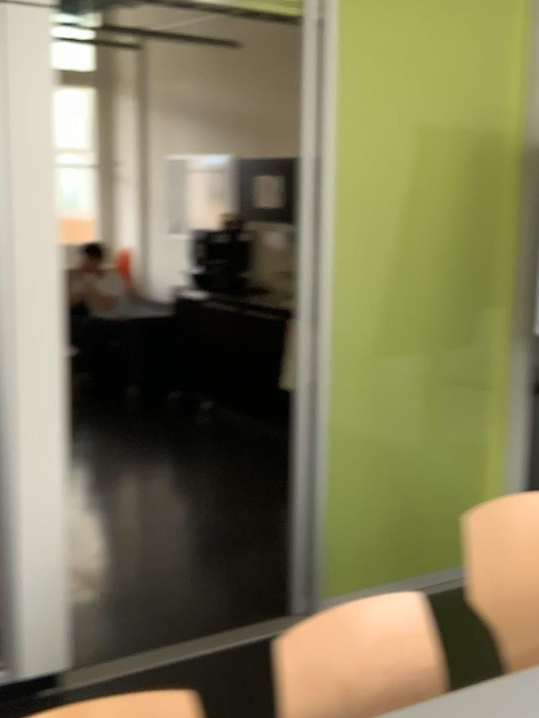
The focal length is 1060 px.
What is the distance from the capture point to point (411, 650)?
84.5 inches

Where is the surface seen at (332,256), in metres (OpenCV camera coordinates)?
(0.24, -0.38, 3.94)

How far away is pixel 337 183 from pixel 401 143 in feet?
1.07

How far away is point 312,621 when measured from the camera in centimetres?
204

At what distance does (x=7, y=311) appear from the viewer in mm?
3734

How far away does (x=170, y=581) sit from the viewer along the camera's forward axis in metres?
4.43

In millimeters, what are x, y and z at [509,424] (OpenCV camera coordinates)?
(1041, 283, 4533)

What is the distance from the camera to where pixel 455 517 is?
4441 mm

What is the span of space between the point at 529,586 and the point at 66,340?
1.63 meters

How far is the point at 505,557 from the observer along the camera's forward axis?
9.24 ft

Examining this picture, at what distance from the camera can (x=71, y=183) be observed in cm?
329

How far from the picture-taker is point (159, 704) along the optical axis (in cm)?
175

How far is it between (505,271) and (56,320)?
193 centimetres

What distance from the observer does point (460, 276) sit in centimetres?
426

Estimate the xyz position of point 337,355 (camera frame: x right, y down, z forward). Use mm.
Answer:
(258, -13, 4009)
